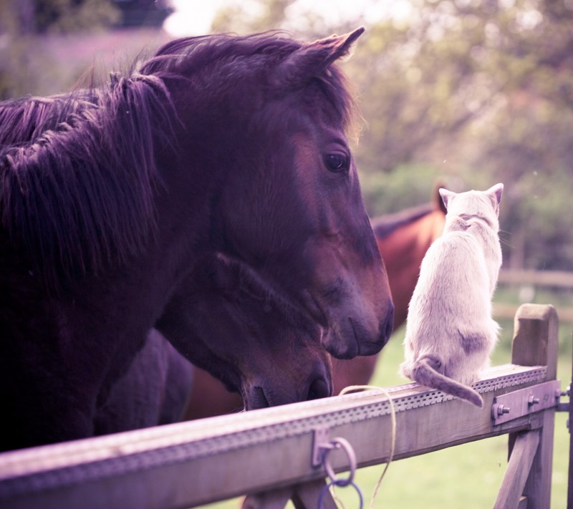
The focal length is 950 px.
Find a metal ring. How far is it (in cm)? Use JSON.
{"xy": [350, 459], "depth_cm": 134.6}
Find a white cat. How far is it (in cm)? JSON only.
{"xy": [456, 298], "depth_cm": 154.4}
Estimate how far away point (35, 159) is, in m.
1.600
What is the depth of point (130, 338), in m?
1.660
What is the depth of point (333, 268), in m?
1.630
